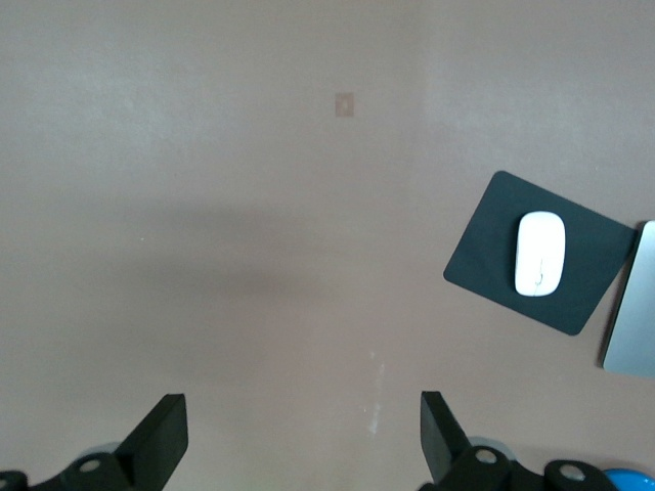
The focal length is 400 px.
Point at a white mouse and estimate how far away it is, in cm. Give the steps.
Position in the image: (542, 235)
Edge pixels: (537, 295), (543, 211)
Size in pixels = sqrt((543 - 537)^2 + (295 - 211)^2) = 84 px
True size ≈ 11.1 cm
Distance from the camera = focal length * true size / size in pixels = 400 * 11.1 / 84 = 52.9 cm
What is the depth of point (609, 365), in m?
0.544
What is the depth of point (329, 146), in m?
0.525
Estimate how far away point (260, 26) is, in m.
0.502
